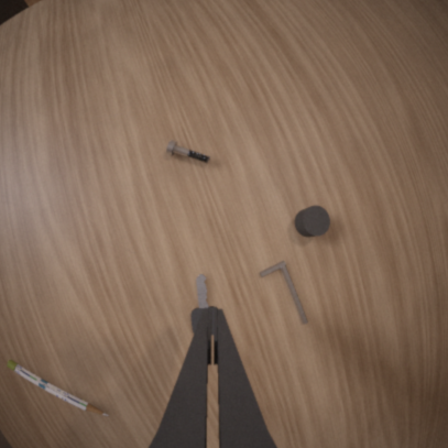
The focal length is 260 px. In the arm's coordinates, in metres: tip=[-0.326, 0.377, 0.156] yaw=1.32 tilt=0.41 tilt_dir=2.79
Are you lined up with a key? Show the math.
Key: pixel (201, 303)
Where the gripper would land: (208, 294)
Error right in the picture ≈ -0.005 m
Error up in the picture ≈ -0.005 m
Picture right, in the arm's axes = (cos(yaw), sin(yaw)) = (cos(1.32), sin(1.32)) = (0.248, 0.969)
Picture up, in the arm's axes = (-sin(yaw), cos(yaw)) = (-0.969, 0.248)
Move = error right · picture right + error up · picture up = -0.005 · (0.248, 0.969) + (-0.005) · (-0.969, 0.248) = (0.004, -0.006) m
Goal = tip + move = (-0.326, 0.377) + (0.004, -0.006) = (-0.322, 0.371) m
Distance to move = √(0.004² + (-0.006)²) = 0.007 m
Lined up (within 0.02 m)? 0.007 < 0.02, so yes
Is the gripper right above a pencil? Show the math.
Pencil: pixel (53, 389)
Where the gripper would land: (208, 294)
Error right in the picture ≈ -0.135 m
Error up in the picture ≈ -0.088 m
Picture right, in the arm's axes = (cos(yaw), sin(yaw)) = (cos(1.32), sin(1.32)) = (0.248, 0.969)
Picture up, in the arm's axes = (-sin(yaw), cos(yaw)) = (-0.969, 0.248)
Move = error right · picture right + error up · picture up = -0.135 · (0.248, 0.969) + (-0.088) · (-0.969, 0.248) = (0.052, -0.153) m
Goal = tip + move = (-0.326, 0.377) + (0.052, -0.153) = (-0.274, 0.224) m
Distance to move = √(0.052² + (-0.153)²) = 0.162 m
Lined up (within 0.02 m)? 0.162 ≥ 0.02, so no
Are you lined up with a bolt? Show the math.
Bolt: pixel (185, 152)
Where the gripper would land: (208, 294)
Error right in the picture ≈ -0.017 m
Error up in the picture ≈ 0.101 m
Picture right, in the arm's axes = (cos(yaw), sin(yaw)) = (cos(1.32), sin(1.32)) = (0.248, 0.969)
Picture up, in the arm's axes = (-sin(yaw), cos(yaw)) = (-0.969, 0.248)
Move = error right · picture right + error up · picture up = -0.017 · (0.248, 0.969) + 0.101 · (-0.969, 0.248) = (-0.102, 0.009) m
Goal = tip + move = (-0.326, 0.377) + (-0.102, 0.009) = (-0.428, 0.386) m
Distance to move = √((-0.102)² + 0.009²) = 0.102 m
Lined up (within 0.02 m)? 0.102 ≥ 0.02, so no
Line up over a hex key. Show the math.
Hex key: pixel (290, 285)
Where the gripper would land: (208, 294)
Error right in the picture ≈ 0.059 m
Error up in the picture ≈ 0.006 m
Picture right, in the arm's axes = (cos(yaw), sin(yaw)) = (cos(1.32), sin(1.32)) = (0.248, 0.969)
Picture up, in the arm's axes = (-sin(yaw), cos(yaw)) = (-0.969, 0.248)
Move = error right · picture right + error up · picture up = 0.059 · (0.248, 0.969) + 0.006 · (-0.969, 0.248) = (0.009, 0.059) m
Goal = tip + move = (-0.326, 0.377) + (0.009, 0.059) = (-0.317, 0.436) m
Distance to move = √(0.009² + 0.059²) = 0.060 m
Lined up before moving (within 0.02 m)? 0.060 ≥ 0.02, so no
